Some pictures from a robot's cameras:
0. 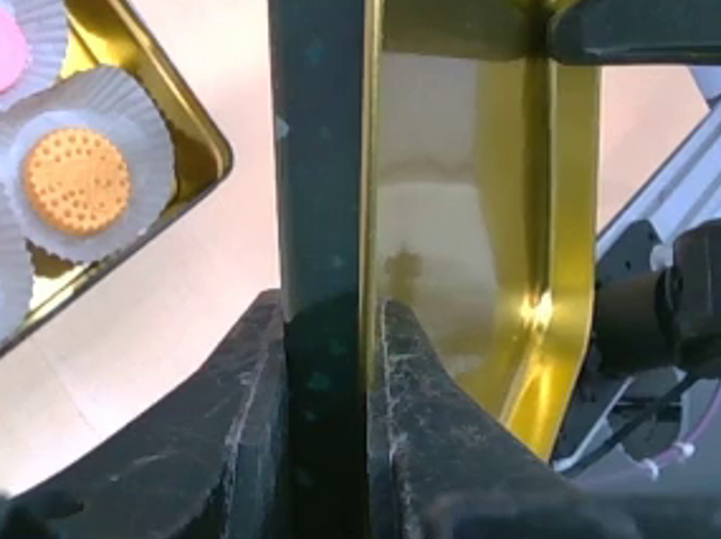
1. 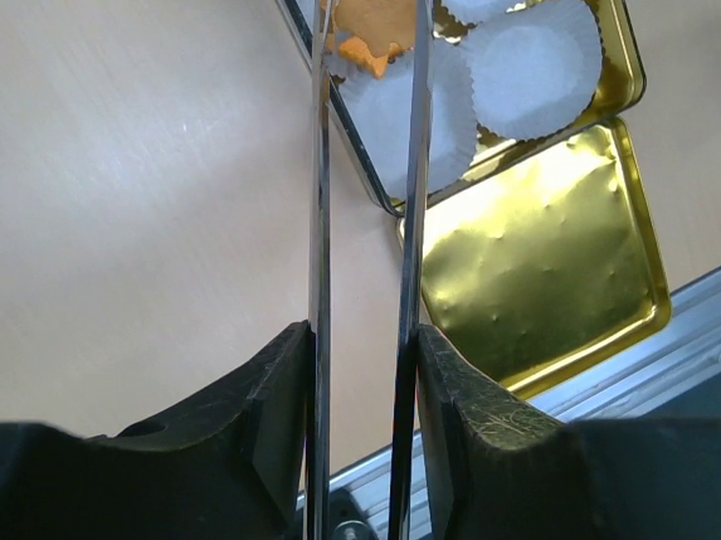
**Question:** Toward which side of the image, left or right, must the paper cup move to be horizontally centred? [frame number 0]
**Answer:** right

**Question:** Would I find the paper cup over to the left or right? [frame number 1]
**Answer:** right

